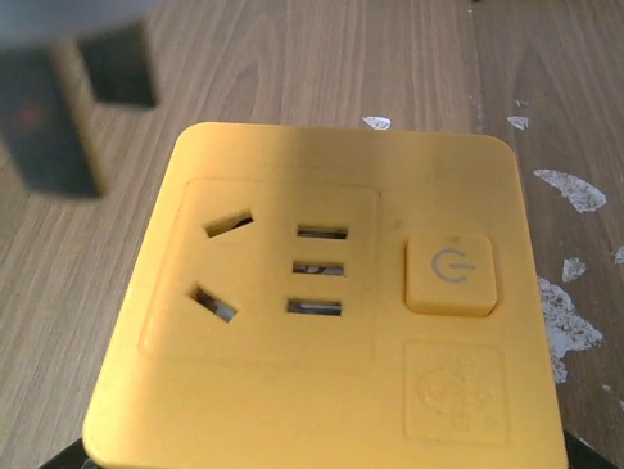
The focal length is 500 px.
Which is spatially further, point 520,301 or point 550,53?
point 550,53

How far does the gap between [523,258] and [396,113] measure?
0.160m

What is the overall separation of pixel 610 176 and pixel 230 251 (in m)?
0.170

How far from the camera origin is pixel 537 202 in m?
0.185

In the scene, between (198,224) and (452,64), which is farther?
(452,64)

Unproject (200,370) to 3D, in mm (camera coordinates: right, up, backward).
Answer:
(-14, -18, -65)

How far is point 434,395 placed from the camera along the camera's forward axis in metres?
0.062

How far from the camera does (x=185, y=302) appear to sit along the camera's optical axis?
2.76 inches

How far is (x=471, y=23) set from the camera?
0.253m

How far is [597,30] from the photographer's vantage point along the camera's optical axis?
239mm

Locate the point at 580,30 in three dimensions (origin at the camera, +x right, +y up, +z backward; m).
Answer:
(0.129, 0.098, -0.240)

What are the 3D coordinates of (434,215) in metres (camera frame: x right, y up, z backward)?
(0.019, 0.003, -0.076)

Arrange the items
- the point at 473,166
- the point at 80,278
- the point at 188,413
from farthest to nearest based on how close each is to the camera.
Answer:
the point at 80,278, the point at 473,166, the point at 188,413

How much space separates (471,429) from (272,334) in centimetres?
2.8

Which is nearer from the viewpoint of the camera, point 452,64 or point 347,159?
point 347,159

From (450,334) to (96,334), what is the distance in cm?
14.6

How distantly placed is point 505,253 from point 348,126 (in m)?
0.157

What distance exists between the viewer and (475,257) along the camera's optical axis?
70 mm

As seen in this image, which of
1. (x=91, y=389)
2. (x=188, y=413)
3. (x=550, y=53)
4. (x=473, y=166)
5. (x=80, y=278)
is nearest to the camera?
(x=188, y=413)

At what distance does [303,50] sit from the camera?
0.843 feet

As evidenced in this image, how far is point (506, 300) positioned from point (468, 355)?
1.0 cm

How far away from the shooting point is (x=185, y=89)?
0.250m

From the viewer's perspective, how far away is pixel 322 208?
78 millimetres
